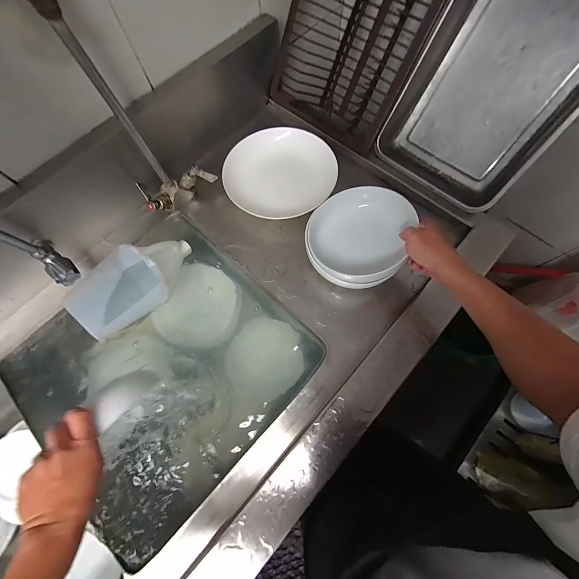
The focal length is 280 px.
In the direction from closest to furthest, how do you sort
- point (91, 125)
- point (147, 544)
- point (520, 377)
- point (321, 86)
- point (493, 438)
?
point (520, 377)
point (147, 544)
point (91, 125)
point (321, 86)
point (493, 438)

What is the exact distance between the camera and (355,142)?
63.8 cm

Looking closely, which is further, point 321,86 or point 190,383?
point 321,86

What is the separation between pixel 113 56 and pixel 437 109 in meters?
0.63

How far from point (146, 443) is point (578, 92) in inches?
36.30

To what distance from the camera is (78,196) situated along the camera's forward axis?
567 millimetres

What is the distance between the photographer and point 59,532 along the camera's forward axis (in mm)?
305

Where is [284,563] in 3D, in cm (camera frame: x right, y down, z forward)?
(-1.8, 106.1, 109.2)

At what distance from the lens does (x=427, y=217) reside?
0.63m

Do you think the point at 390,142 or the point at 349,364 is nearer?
the point at 349,364

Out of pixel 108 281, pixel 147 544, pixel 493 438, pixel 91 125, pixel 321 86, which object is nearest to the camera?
pixel 147 544

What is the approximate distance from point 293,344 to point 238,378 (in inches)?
6.42

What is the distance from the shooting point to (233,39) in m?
0.60

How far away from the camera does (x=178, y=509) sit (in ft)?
1.58

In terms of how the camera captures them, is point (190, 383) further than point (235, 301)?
No

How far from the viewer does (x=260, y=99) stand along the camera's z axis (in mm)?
716

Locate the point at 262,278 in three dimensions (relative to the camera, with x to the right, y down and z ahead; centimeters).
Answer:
(-5.7, -2.3, 58.2)

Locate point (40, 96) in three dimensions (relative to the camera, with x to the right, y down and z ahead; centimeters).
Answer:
(-40.5, -31.5, 44.9)

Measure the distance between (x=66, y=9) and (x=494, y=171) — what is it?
77.3cm

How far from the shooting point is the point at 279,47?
0.65m

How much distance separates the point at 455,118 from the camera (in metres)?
0.59

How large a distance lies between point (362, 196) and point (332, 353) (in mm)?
298

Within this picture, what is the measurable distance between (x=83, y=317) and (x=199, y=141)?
19.19 inches
